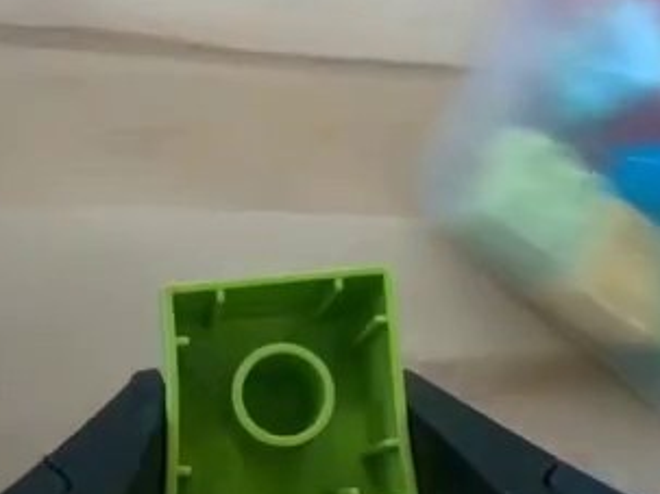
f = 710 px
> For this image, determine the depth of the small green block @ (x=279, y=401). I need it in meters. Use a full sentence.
The small green block @ (x=279, y=401) appears at a camera distance of 0.096 m.
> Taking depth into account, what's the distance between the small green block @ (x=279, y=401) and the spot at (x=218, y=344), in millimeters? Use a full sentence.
Measured point to point, the small green block @ (x=279, y=401) and the spot at (x=218, y=344) are 11 mm apart.
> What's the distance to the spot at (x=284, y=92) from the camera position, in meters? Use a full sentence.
The distance between the lens and the spot at (x=284, y=92) is 0.209 m.
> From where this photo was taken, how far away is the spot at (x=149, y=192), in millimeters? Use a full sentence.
Relative to the camera, the spot at (x=149, y=192) sits at a depth of 182 mm.
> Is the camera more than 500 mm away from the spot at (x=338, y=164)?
no
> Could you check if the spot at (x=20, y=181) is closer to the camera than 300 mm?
yes
